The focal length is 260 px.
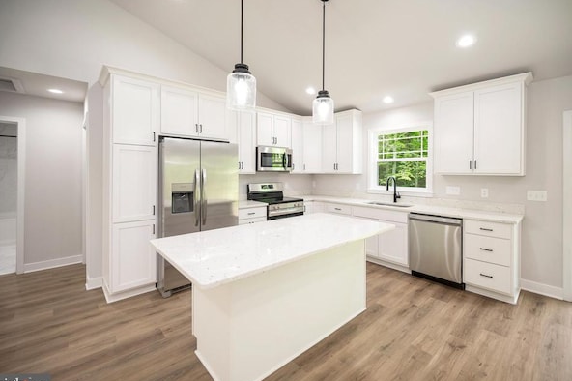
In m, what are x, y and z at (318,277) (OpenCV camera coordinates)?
(0.27, 0.71, 2.12)

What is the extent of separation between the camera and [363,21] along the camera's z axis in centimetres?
274

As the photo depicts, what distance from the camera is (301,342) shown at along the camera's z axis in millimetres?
2037

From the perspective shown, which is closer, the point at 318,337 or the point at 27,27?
the point at 318,337

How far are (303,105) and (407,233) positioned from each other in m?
2.91

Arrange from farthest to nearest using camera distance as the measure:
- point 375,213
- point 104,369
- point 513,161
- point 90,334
point 375,213, point 513,161, point 90,334, point 104,369

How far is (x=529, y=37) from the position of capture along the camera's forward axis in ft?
7.92

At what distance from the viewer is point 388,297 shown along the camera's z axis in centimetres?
297

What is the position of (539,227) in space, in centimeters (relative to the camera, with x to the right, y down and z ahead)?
(298, 44, 297)

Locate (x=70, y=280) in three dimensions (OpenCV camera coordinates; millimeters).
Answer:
(-2839, 1190, 3523)

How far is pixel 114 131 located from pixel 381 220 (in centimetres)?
360

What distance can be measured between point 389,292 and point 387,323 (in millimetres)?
699

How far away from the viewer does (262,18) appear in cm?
311

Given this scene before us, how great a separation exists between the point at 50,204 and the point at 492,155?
6.11 m

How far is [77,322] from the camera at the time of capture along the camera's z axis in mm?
2544

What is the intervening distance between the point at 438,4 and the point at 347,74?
57.9 inches

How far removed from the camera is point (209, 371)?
187 cm

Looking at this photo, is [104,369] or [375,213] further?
[375,213]

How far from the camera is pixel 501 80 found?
288 cm

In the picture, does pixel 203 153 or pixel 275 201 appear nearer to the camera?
pixel 203 153

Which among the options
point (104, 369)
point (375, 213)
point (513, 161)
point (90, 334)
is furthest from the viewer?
point (375, 213)

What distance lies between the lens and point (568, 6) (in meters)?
2.06

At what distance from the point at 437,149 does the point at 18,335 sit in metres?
4.87
